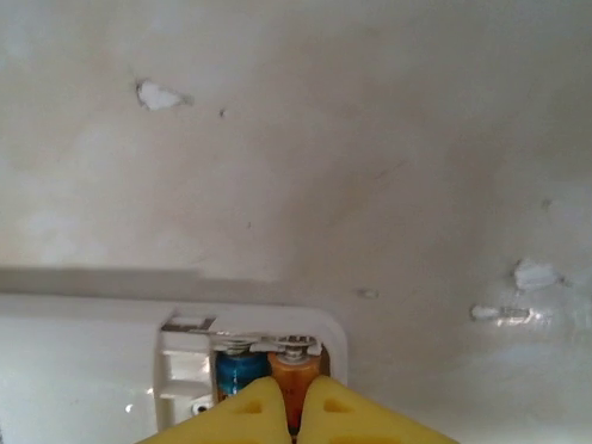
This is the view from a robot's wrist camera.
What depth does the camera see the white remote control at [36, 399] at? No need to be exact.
roughly 9 cm
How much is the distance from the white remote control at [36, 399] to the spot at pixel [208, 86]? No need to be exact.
roughly 7 cm
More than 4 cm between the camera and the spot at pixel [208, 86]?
yes
